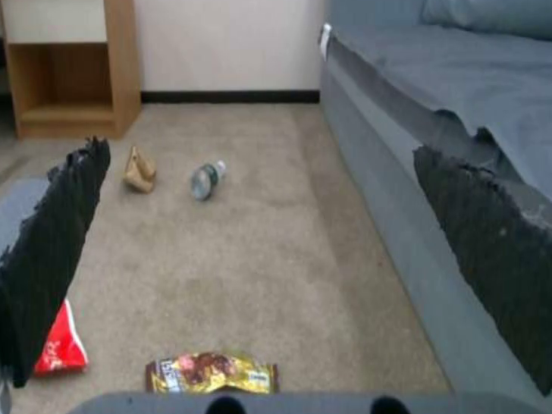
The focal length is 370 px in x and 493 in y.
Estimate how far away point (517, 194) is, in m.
0.090
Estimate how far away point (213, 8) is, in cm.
165.2
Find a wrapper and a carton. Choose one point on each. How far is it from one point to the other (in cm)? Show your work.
Wrapper: pixel (211, 370), depth ≈ 56.9 cm
Carton: pixel (61, 349), depth ≈ 59.9 cm
Offset across the image ≈ 24.7 cm
Depth offset = 59.9 - 56.9 = 3.0 cm
Distance = sqrt(offset across the image^2 + depth offset^2) = sqrt(24.7^2 + 3.0^2) = 24.9 cm
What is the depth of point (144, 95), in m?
1.745
